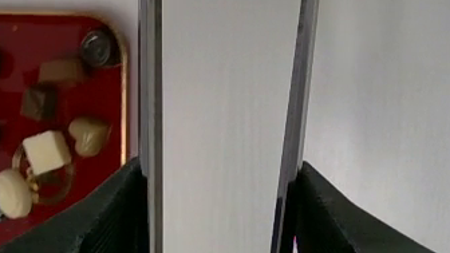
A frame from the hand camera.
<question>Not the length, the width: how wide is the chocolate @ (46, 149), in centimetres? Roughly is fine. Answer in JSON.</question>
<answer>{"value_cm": 3}</answer>
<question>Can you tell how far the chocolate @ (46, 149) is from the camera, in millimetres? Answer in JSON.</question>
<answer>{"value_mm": 376}</answer>
